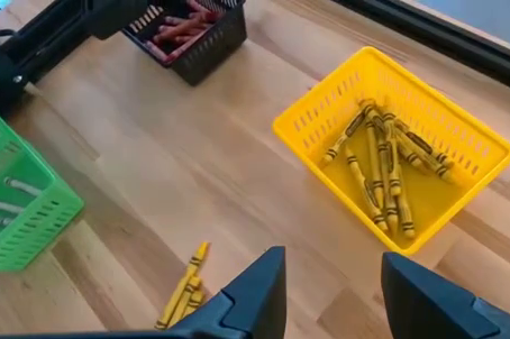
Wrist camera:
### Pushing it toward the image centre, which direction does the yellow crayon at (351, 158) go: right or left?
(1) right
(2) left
(2)

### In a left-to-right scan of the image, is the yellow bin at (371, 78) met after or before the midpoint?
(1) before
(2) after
(2)

